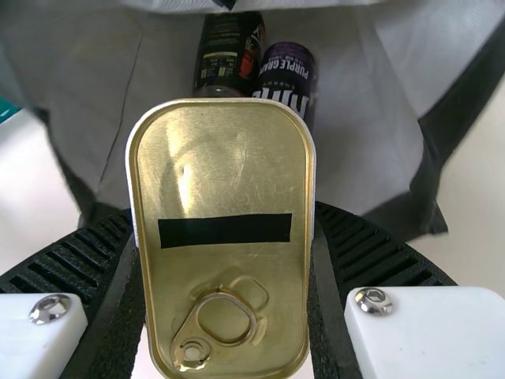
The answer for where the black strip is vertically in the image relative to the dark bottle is down.
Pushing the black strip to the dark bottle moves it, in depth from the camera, farther
